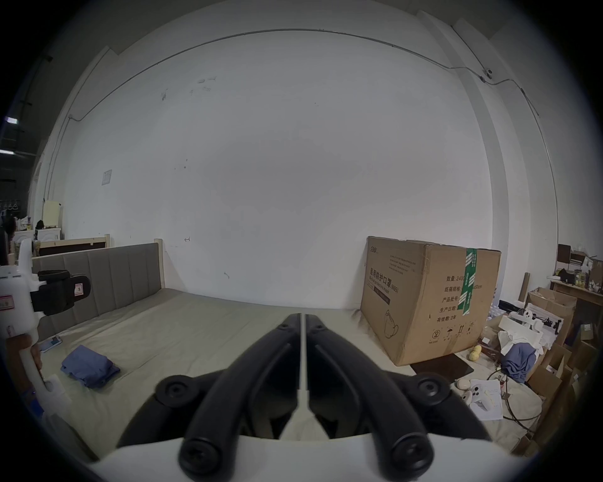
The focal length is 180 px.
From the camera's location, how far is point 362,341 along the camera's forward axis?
0.732 m

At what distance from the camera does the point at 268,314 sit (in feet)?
3.205

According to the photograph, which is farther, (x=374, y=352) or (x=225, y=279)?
(x=225, y=279)

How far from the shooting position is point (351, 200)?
109.0 cm

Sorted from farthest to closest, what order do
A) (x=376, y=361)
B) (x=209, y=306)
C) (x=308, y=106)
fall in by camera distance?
(x=308, y=106) > (x=209, y=306) > (x=376, y=361)

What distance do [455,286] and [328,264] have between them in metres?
0.747

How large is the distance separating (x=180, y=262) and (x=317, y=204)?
1072 millimetres

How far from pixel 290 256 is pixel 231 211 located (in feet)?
1.597

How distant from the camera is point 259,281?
44.55 inches

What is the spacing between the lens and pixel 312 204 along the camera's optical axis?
1.097m

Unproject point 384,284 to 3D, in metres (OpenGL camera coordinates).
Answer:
(0.410, -0.212, -0.801)

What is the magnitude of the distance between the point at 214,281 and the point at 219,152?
2.971 feet

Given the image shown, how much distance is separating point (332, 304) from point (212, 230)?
3.116 ft

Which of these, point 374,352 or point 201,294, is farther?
point 201,294

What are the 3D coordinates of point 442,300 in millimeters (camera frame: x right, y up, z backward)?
(520, -219, -502)

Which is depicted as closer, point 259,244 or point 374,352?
point 374,352

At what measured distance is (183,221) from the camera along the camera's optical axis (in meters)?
1.116

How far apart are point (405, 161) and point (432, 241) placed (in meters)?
0.613

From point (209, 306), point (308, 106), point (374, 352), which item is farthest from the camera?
point (308, 106)

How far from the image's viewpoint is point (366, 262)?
3.666 ft

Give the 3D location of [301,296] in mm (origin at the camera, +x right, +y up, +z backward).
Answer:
(1, -358, -1134)

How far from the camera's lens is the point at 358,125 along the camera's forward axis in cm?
104.6

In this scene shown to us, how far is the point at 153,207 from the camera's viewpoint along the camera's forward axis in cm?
111.0
